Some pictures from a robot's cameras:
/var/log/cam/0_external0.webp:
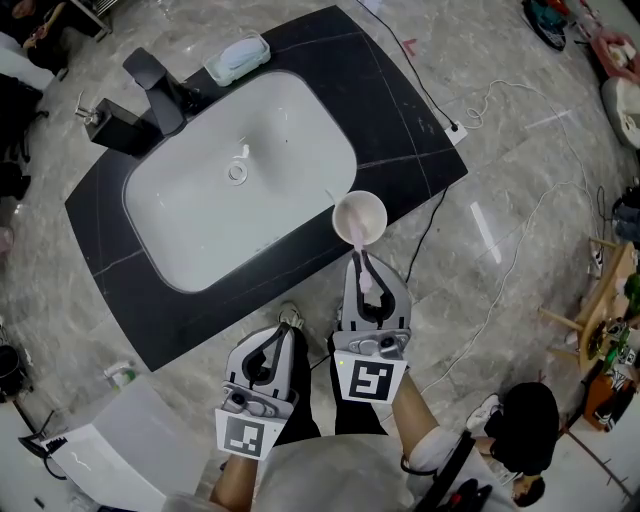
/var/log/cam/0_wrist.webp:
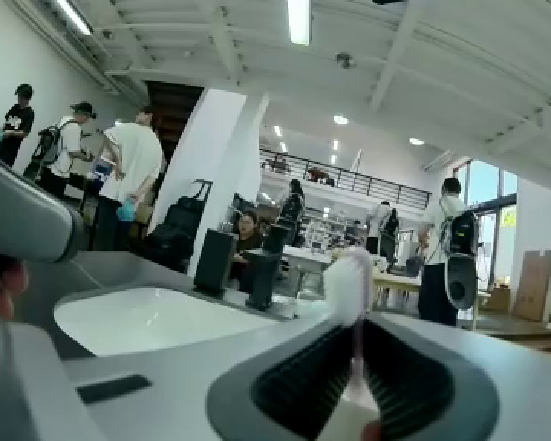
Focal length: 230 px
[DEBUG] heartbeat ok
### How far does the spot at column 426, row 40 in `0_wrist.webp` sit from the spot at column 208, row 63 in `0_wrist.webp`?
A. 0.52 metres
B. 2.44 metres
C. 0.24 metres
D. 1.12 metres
B

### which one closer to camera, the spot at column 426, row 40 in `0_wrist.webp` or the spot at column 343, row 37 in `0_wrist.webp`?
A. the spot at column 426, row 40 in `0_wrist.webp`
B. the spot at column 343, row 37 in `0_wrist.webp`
A

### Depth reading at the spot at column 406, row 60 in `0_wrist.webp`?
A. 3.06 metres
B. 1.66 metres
B

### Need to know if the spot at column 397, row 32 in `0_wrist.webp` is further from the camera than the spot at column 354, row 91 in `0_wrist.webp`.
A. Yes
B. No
B

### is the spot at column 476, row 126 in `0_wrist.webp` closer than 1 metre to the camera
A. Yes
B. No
B

